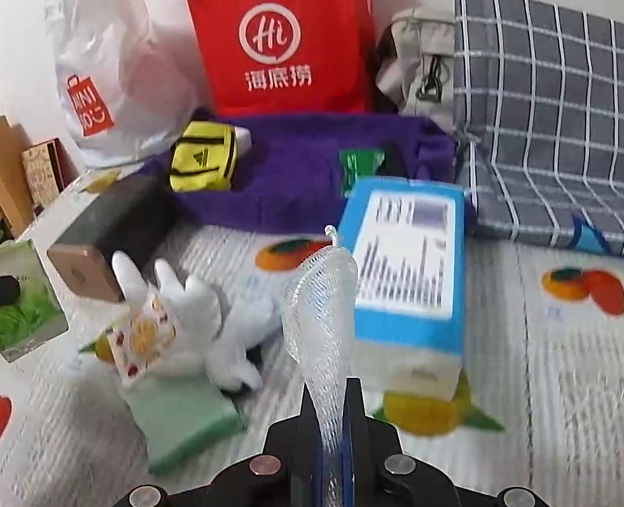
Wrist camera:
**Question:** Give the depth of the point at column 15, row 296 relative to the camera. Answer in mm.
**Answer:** 196 mm

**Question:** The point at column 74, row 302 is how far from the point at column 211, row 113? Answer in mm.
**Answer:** 349 mm

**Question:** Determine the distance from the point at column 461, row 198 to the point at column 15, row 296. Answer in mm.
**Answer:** 326 mm

